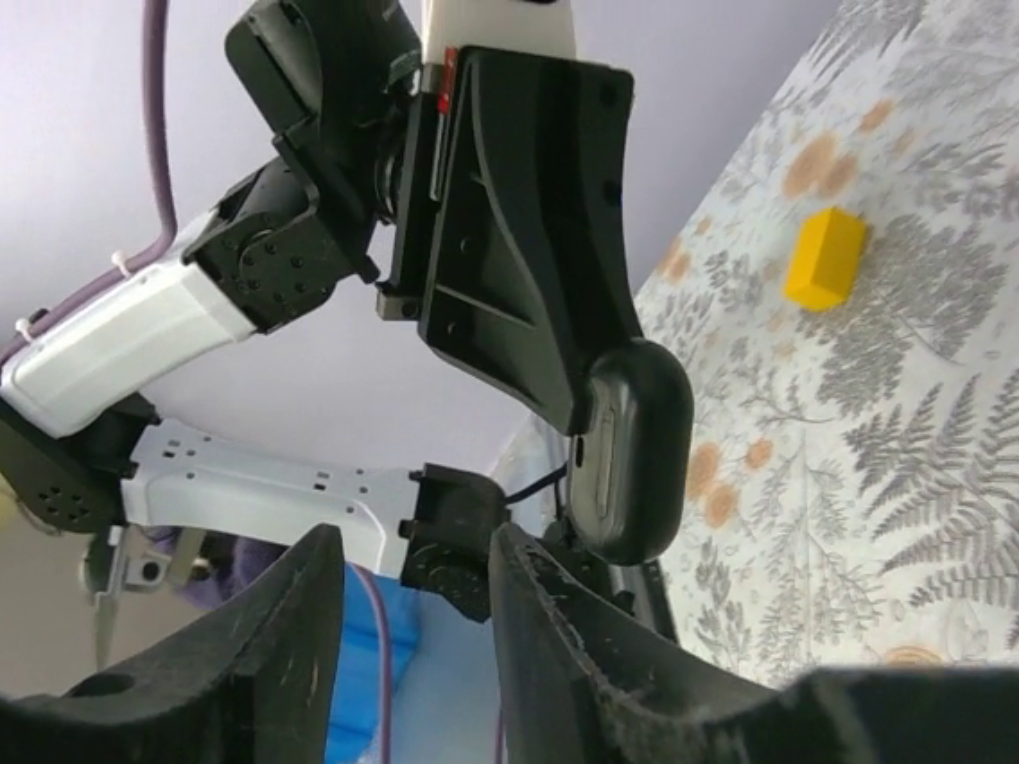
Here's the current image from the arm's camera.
### Do you know how wide the yellow block near (822, 269) is?
3.3 cm

### What is the depth value of the yellow block near (822, 269)?
42.7 cm

